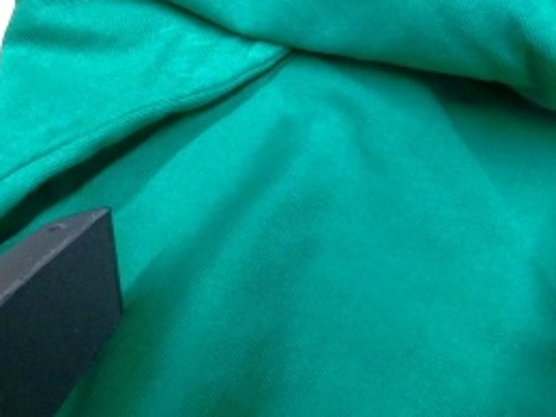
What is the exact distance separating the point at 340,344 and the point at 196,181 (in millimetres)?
43

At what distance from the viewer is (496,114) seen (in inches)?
4.07

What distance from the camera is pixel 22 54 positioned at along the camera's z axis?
11.2 centimetres

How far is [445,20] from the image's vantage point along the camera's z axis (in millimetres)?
91

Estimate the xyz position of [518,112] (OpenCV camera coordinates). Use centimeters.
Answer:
(5.5, -2.2, 10.3)

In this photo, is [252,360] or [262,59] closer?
[252,360]

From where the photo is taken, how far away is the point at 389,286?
0.089 meters

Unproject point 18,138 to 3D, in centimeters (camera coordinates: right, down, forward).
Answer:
(-5.4, -1.5, 10.0)

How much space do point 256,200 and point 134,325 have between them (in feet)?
0.106

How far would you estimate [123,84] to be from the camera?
4.17 inches

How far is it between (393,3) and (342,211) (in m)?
0.044

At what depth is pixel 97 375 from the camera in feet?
0.274

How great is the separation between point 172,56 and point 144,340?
0.209ft

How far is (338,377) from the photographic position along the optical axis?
0.082m

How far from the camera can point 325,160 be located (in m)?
0.098

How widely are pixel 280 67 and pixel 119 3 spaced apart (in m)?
0.045

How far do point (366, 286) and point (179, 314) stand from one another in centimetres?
3.5

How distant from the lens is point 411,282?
0.290 ft

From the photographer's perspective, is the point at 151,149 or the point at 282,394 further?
the point at 151,149

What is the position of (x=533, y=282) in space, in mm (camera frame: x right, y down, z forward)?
(49, 14, 86)
